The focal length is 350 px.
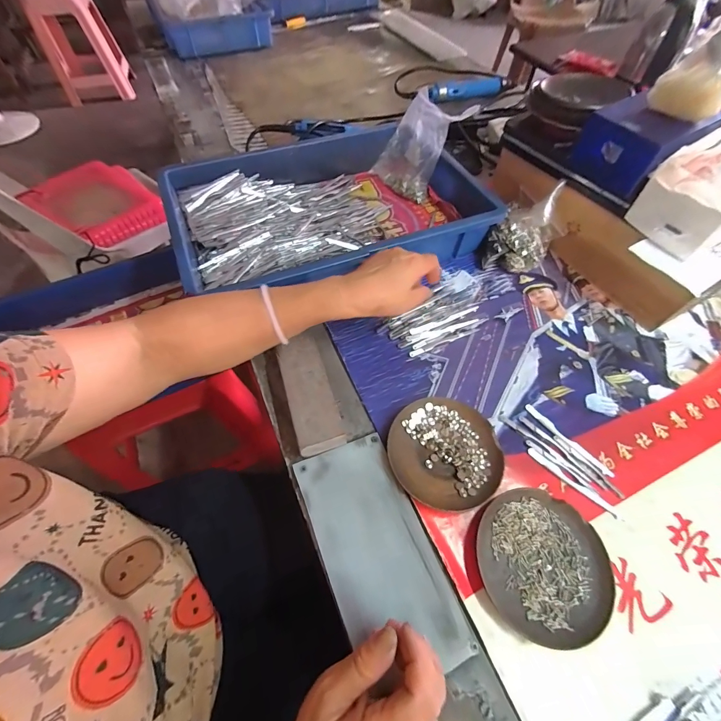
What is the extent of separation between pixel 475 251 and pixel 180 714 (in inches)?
24.09

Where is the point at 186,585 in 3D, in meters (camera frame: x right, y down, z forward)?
(-0.161, 0.208, 0.329)

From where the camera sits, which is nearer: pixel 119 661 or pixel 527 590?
pixel 119 661

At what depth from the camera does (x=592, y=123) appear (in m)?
0.402

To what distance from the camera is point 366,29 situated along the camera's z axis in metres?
1.100

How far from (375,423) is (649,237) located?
0.393m

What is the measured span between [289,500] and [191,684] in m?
0.207

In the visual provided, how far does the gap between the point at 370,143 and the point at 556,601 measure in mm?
677

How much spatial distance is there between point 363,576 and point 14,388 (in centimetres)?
28.5

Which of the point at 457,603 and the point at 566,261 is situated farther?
the point at 566,261

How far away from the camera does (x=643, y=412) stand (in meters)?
0.400

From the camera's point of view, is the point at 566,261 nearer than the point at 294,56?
Yes

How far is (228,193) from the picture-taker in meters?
0.517

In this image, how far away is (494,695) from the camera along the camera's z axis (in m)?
0.275

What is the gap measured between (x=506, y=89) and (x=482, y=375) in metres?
0.789

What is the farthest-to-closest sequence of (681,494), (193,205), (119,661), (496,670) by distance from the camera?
(193,205), (681,494), (496,670), (119,661)

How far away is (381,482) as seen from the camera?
344 millimetres

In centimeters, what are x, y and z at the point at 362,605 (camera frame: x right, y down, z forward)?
(0.2, 20.0, 28.9)

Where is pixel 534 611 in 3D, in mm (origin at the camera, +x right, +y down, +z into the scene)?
(146, 210, 296)

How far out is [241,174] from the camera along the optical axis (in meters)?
0.541

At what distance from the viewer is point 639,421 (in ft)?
1.297

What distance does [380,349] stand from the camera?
439mm

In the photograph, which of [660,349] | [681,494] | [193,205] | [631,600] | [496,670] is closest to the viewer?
[496,670]
